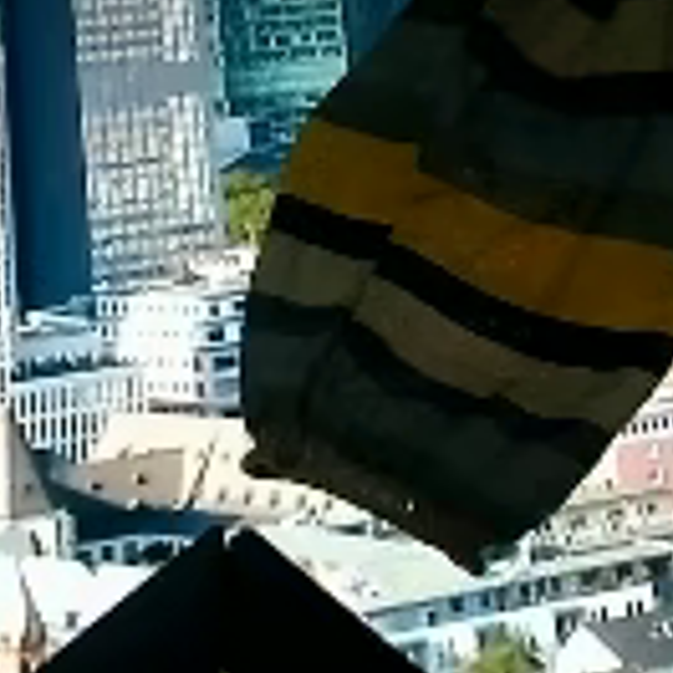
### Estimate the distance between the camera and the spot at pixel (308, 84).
Around 0.472 meters

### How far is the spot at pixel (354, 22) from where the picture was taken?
Around 0.479 meters

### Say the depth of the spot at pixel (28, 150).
Around 0.456 meters

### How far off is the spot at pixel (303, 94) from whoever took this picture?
Around 0.471 meters

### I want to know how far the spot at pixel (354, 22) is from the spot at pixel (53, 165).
Around 0.129 meters

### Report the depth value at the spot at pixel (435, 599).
Around 0.423 meters

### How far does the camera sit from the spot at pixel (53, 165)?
Around 0.456 meters

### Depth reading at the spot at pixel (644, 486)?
Around 0.437 meters

